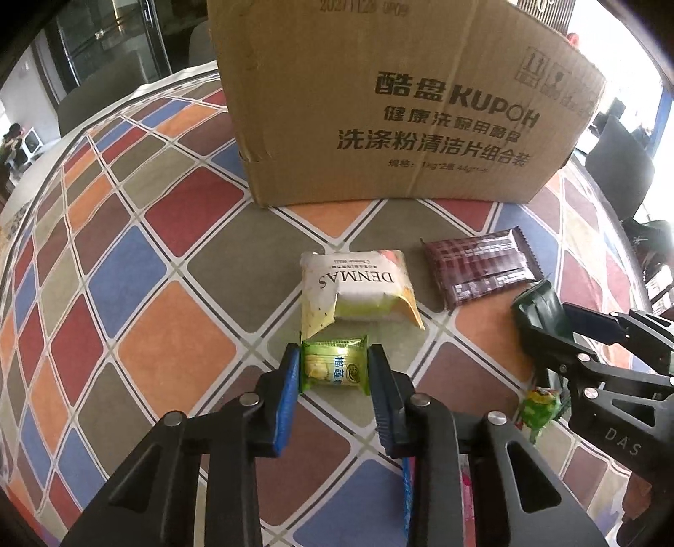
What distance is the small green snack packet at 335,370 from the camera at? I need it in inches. approx. 4.5 inches
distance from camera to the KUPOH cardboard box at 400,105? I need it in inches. approx. 3.8 inches
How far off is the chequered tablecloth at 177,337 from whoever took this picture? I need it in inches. approx. 5.0 inches
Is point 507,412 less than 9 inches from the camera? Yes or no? yes
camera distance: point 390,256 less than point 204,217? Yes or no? yes
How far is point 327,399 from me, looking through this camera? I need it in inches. approx. 4.7 inches
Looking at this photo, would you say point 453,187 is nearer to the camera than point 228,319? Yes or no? no
